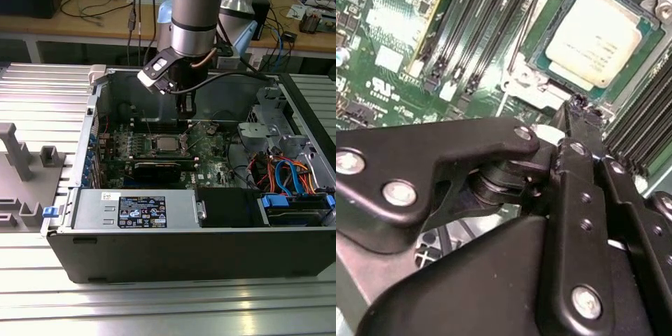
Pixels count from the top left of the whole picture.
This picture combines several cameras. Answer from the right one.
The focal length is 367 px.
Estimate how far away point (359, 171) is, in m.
0.069
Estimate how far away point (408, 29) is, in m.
0.201
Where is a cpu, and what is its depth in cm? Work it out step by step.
Location: (594, 38)
Edges: (574, 74), (615, 7)
Apparent size = √((615 − 574)² + (74 − 7)²) = 79 px
True size ≈ 4.1 cm
Distance = focal length × true size ÷ apparent size = 367 × 4.1 ÷ 79 = 19.0 cm
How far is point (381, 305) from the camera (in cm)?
5.4
